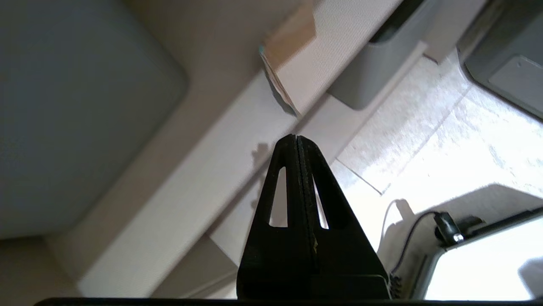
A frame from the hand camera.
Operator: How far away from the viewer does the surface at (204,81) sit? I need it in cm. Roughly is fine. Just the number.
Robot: 31
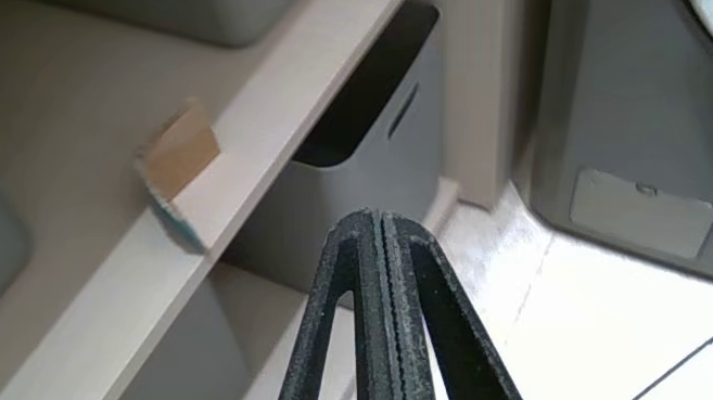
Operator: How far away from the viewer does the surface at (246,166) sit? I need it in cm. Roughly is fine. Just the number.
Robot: 50
